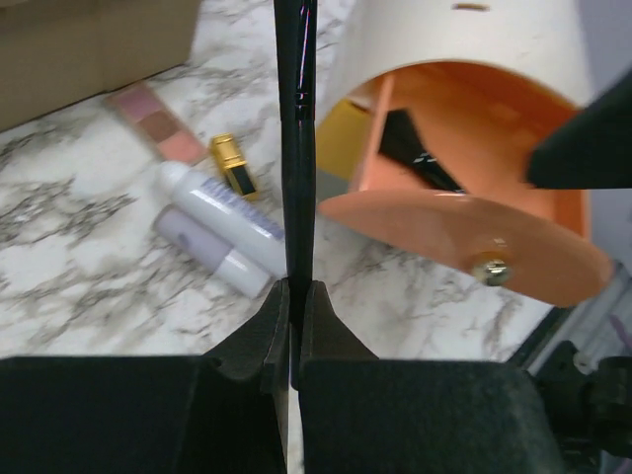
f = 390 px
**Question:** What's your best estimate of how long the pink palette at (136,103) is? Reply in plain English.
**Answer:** 10.7 cm.

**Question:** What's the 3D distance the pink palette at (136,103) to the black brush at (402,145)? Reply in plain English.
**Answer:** It's about 29.1 cm.

